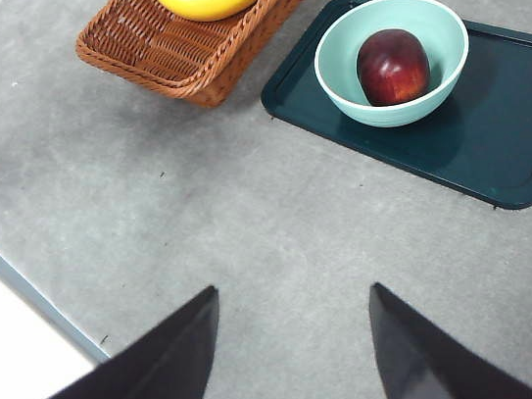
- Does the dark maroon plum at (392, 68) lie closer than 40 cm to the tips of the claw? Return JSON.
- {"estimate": true}
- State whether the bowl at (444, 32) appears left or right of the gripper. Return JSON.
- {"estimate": "right"}
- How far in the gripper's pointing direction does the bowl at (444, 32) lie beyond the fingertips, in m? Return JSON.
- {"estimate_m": 0.281}
